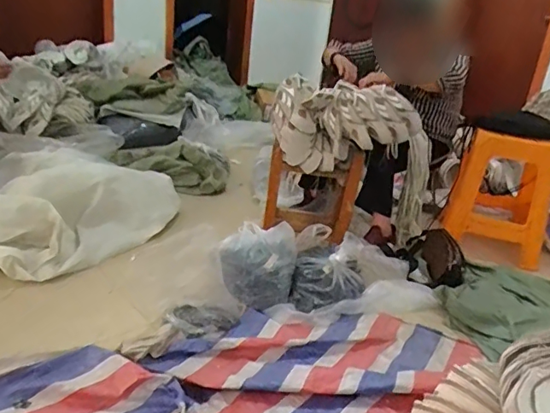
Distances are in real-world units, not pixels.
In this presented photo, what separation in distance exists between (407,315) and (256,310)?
0.441 metres

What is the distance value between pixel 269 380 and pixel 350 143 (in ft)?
2.673

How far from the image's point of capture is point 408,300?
147.9cm

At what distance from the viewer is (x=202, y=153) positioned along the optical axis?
220.3cm

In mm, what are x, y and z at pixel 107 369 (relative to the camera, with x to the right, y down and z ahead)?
(-355, 344, 1043)

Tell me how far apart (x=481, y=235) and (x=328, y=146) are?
69.2 cm

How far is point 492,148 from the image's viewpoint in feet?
5.821

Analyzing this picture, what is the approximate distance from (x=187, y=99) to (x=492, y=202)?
157.3 cm

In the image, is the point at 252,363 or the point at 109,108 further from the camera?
the point at 109,108

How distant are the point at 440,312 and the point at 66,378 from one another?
1000 millimetres

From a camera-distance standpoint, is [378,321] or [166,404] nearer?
[166,404]

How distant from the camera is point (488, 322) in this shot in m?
1.364

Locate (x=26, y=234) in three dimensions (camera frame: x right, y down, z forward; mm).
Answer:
(-731, 82, 1448)

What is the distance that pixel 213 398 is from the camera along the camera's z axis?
3.457ft

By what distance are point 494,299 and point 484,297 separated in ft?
0.087

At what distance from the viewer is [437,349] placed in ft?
4.226

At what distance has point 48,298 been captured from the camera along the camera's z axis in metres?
1.325

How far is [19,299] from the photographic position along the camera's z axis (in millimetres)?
1320

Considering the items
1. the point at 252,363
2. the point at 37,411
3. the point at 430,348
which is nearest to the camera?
the point at 37,411

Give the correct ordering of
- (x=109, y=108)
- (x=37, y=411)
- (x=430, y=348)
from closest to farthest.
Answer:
(x=37, y=411)
(x=430, y=348)
(x=109, y=108)

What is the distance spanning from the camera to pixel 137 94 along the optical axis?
2.657 metres

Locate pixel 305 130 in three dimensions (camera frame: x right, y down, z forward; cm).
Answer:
(9.7, -24.3, 157.0)

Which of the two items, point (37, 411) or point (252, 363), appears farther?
point (252, 363)
